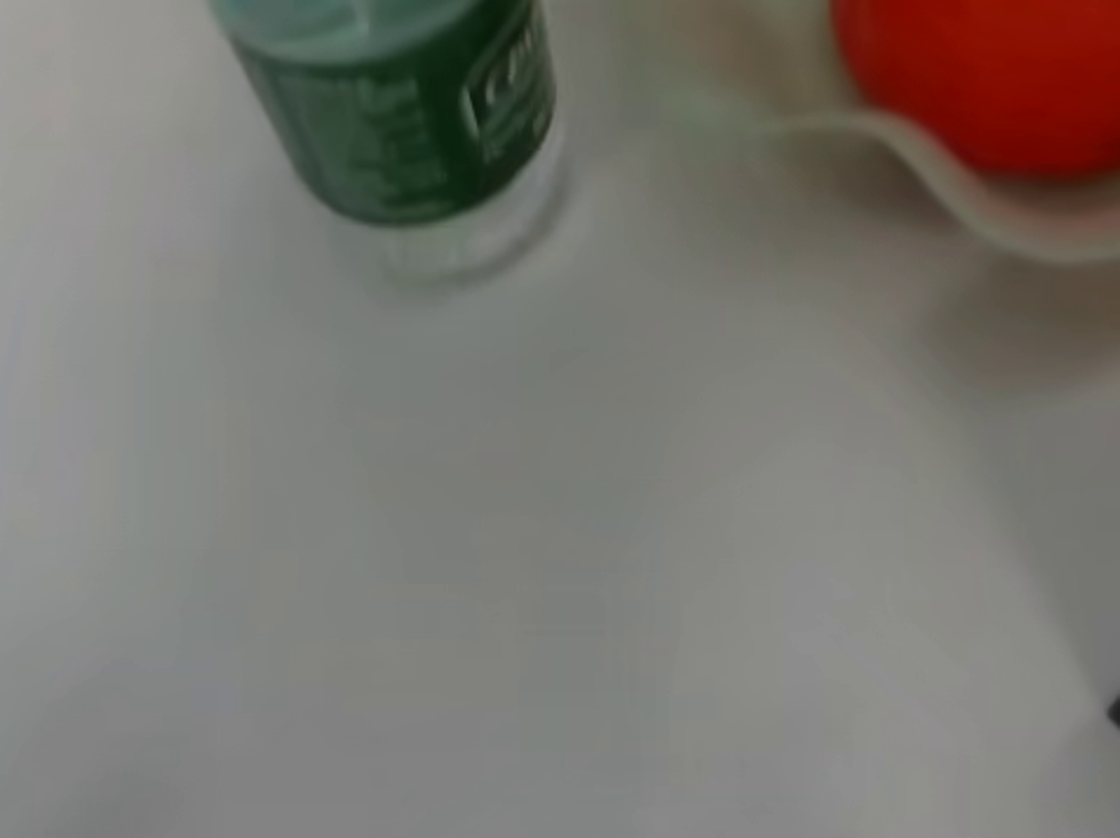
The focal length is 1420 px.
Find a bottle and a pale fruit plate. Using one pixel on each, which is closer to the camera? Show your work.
Bottle: at (412, 106), depth ~ 25.8 cm
Pale fruit plate: at (740, 69), depth ~ 32.3 cm
Compare the depths: 25.8 < 32.3
Answer: bottle
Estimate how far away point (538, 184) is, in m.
0.301
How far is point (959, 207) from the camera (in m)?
0.256
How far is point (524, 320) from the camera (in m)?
0.315
